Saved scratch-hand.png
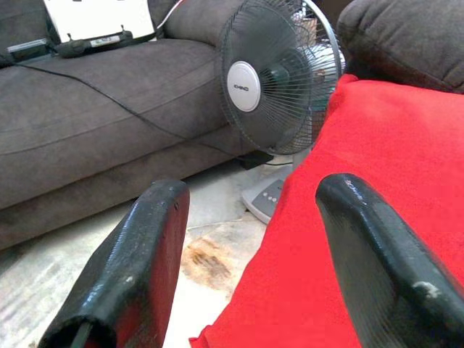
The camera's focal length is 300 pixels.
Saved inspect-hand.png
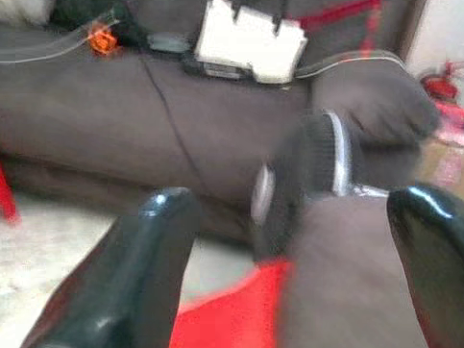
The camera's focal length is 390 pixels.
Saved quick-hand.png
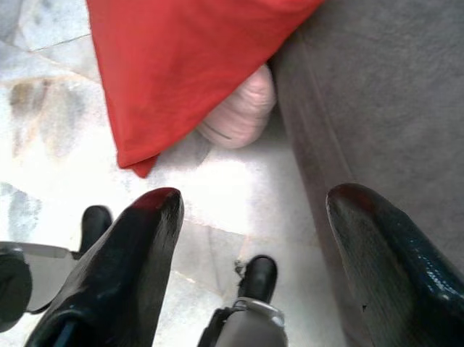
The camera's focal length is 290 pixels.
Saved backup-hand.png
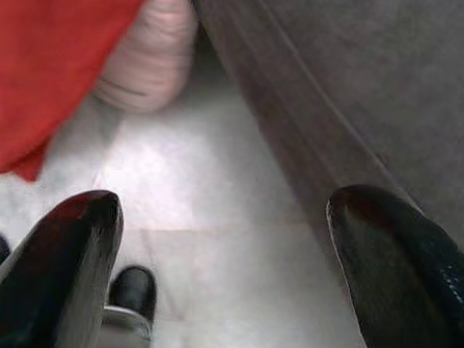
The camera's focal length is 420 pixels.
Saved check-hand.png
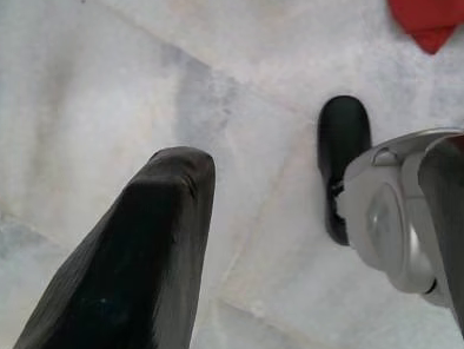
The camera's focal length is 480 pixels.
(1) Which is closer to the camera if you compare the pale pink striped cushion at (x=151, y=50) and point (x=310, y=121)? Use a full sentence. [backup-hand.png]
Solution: Between the pale pink striped cushion at (x=151, y=50) and point (x=310, y=121), the lens is nearest to point (x=310, y=121).
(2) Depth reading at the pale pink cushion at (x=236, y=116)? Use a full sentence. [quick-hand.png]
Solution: Relative to the camera, the pale pink cushion at (x=236, y=116) sits at a depth of 43.3 centimetres.
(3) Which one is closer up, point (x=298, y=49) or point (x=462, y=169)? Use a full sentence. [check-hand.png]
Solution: Weighing point (x=298, y=49) against point (x=462, y=169) for camera distance, the nearer is point (x=462, y=169).
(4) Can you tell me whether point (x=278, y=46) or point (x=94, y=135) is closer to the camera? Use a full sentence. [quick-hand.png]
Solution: Between point (x=278, y=46) and point (x=94, y=135), the one more in the foreground is point (x=278, y=46).
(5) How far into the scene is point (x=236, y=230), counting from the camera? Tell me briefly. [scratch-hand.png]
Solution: Point (x=236, y=230) is at a depth of 80.3 centimetres.
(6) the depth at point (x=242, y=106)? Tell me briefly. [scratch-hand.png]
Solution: Looking through the camera, point (x=242, y=106) is about 61.6 centimetres away.
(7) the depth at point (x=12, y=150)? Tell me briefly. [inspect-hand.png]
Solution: The z-distance from the camera to point (x=12, y=150) is 101.4 centimetres.
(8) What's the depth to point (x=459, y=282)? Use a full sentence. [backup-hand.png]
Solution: The distance from the camera to point (x=459, y=282) comes out to 6.7 centimetres.
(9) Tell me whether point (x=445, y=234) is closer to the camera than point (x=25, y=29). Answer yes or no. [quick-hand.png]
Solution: yes
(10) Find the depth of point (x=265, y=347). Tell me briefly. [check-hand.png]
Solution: Looking through the camera, point (x=265, y=347) is about 66.2 centimetres away.
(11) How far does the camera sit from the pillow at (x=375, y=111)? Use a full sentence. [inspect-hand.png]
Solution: The z-distance from the camera to the pillow at (x=375, y=111) is 78.1 centimetres.
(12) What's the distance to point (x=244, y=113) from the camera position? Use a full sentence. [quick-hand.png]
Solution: The distance from the camera to point (x=244, y=113) comes out to 41.7 centimetres.
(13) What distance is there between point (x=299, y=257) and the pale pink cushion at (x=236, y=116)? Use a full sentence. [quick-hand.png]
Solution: Point (x=299, y=257) and the pale pink cushion at (x=236, y=116) sit about 35.0 centimetres from each other.
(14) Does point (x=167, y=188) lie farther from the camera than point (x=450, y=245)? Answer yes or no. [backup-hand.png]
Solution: yes
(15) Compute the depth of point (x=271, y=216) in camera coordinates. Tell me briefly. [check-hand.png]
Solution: The camera is separated from point (x=271, y=216) by 63.9 centimetres.
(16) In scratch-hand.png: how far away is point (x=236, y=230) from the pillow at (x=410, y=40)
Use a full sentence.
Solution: Taking depth into account, the pillow at (x=410, y=40) and point (x=236, y=230) are 59.4 centimetres apart.
